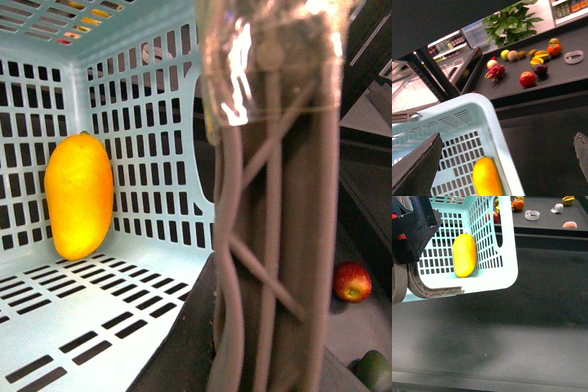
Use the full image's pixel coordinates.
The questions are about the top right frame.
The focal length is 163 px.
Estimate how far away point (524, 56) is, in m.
1.24
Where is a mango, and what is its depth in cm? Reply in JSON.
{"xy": [487, 177], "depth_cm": 36.5}
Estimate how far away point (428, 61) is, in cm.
79.9
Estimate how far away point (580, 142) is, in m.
0.09
